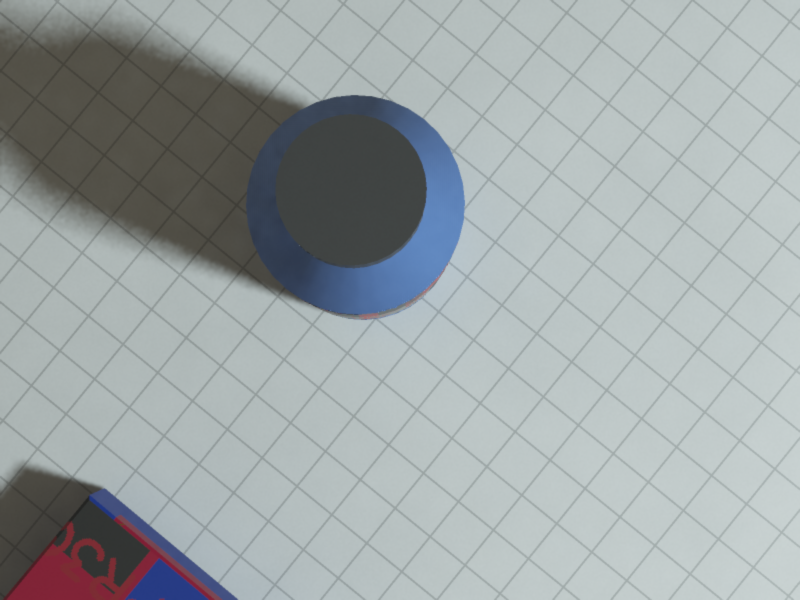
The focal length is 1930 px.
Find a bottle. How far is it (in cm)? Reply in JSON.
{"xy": [356, 206], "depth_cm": 38.1}
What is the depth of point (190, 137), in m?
0.50
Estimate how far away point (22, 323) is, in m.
0.50
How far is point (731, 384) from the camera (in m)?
0.50
